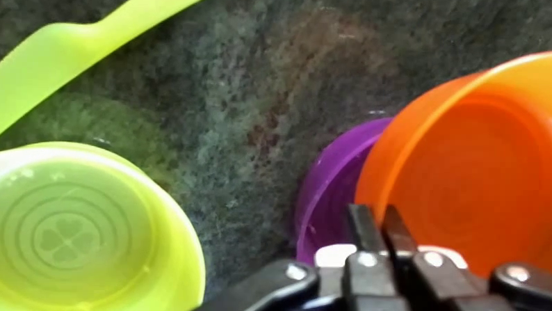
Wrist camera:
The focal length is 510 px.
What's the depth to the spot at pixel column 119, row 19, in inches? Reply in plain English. The depth of the spot at pixel column 119, row 19 is 8.5 inches.
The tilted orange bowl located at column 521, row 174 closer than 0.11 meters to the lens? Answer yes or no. No
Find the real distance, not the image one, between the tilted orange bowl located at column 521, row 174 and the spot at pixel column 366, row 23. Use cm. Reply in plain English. The distance from the tilted orange bowl located at column 521, row 174 to the spot at pixel column 366, row 23 is 10.0 centimeters.
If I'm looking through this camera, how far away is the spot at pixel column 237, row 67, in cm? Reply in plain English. The spot at pixel column 237, row 67 is at a depth of 24.0 centimeters.
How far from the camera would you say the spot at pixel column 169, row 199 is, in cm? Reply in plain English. Looking through the camera, the spot at pixel column 169, row 199 is about 20.1 centimeters away.
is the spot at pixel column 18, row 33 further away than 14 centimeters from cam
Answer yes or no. Yes
